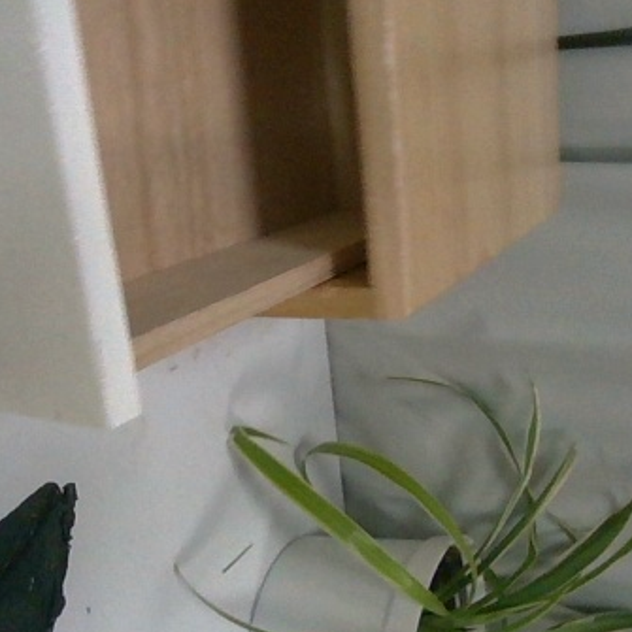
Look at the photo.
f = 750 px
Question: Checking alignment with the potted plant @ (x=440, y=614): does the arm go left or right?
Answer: right

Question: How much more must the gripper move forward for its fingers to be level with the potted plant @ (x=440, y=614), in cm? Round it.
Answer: 25

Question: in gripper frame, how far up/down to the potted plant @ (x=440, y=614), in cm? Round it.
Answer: down 34

